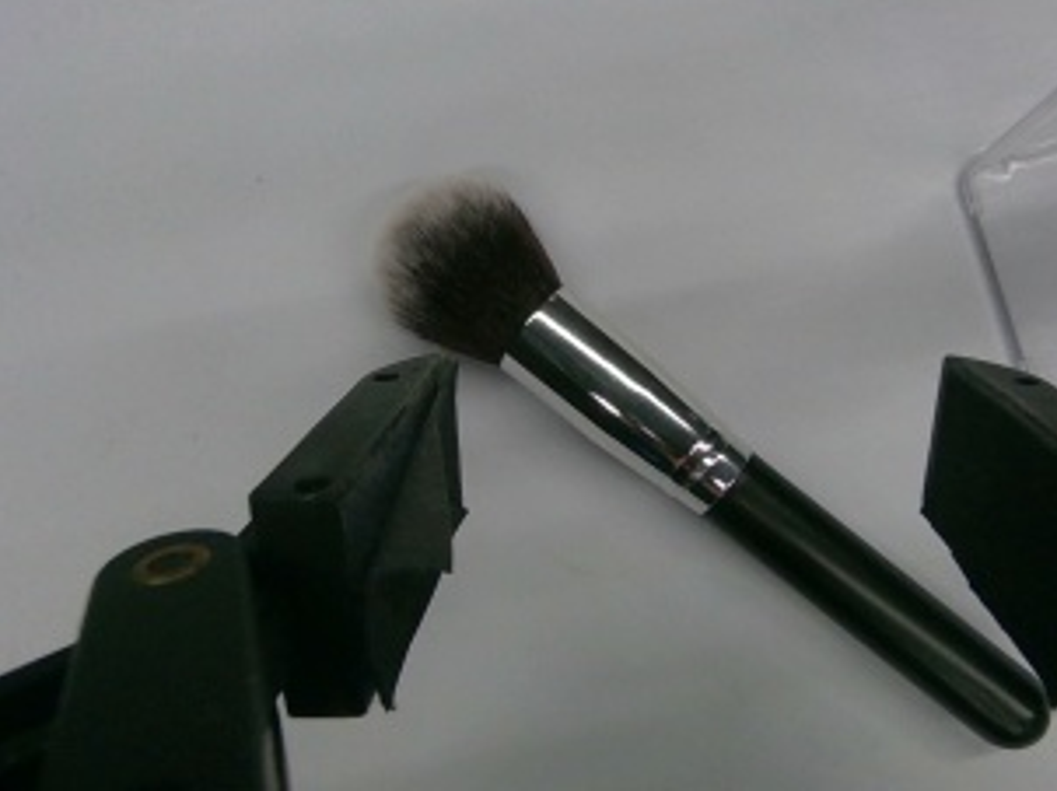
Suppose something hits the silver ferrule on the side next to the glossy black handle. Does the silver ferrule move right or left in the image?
Left
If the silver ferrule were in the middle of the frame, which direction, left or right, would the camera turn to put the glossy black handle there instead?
Right
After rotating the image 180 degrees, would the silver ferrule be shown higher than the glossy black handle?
No
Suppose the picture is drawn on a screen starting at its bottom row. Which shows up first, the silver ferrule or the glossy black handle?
The glossy black handle
